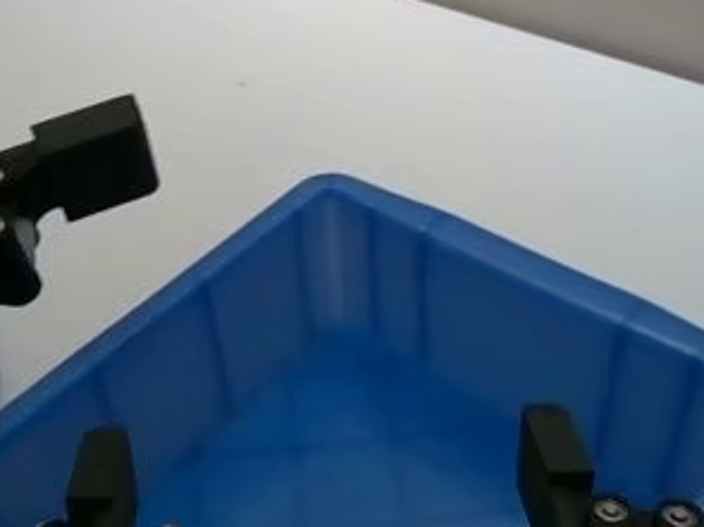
Question: Say which is more distant from the camera: the point at (478, 77) or the point at (230, 430). Reply in plain English.
Answer: From the camera's viewpoint, the farther of the point at (478, 77) and the point at (230, 430) is the point at (478, 77).

Question: Compare the depth of the point at (624, 170) and the point at (82, 41); which is closer to the camera? Reply in plain English.
Answer: Between the point at (624, 170) and the point at (82, 41), the one closer to the camera is the point at (624, 170).

Question: Work out how far the point at (225, 418) is from the camera's viewpoint. Reply in plain English.
Answer: The camera sees the point at (225, 418) at a depth of 13.7 inches.

Question: Find the real distance, not the image one, between the point at (82, 41) and the point at (223, 304). Reply in plain English.
Answer: From the point at (82, 41) to the point at (223, 304) it is 12.5 inches.

Question: What's the depth to the point at (223, 304)? Reply in plain English.
Answer: The z-distance from the camera to the point at (223, 304) is 12.7 inches.

